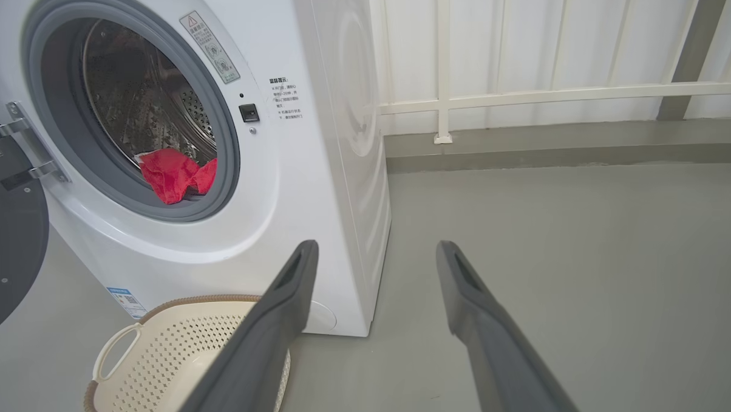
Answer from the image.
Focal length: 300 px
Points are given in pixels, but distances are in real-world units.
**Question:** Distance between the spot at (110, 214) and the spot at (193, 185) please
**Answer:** 0.151m

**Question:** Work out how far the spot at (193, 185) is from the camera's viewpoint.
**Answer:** 0.510m

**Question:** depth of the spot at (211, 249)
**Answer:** 0.501m

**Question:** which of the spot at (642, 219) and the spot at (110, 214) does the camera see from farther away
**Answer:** the spot at (642, 219)

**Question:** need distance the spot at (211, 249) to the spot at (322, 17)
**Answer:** 0.394m

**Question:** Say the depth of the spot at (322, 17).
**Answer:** 0.320m

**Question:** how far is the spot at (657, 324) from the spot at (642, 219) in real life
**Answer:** 0.316m

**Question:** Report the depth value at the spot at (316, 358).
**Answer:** 0.533m

